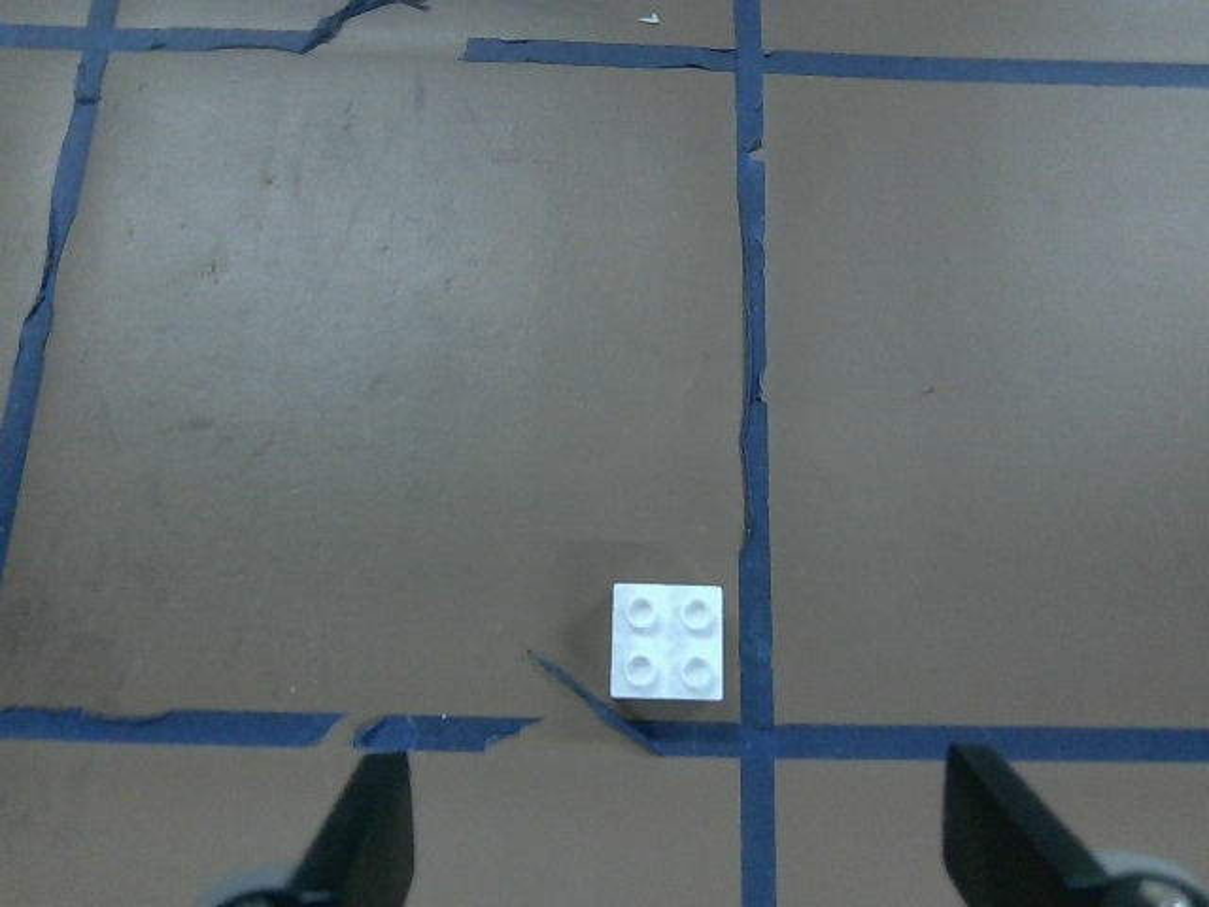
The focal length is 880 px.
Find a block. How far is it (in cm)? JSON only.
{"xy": [665, 624], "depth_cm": 25.2}
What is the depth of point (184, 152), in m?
0.310
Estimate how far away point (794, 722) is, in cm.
26.6
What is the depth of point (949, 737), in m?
0.266
